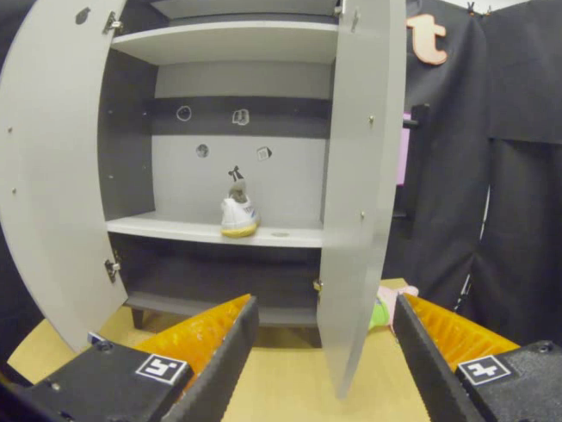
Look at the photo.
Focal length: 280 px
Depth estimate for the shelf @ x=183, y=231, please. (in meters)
0.527 m.
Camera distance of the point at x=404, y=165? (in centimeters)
100.3 cm.
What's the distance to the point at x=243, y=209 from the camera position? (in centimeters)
52.9 cm.
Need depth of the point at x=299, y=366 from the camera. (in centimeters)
53.5 cm.
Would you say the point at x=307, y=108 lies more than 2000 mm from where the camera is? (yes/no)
No.
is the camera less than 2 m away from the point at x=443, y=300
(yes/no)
Yes.
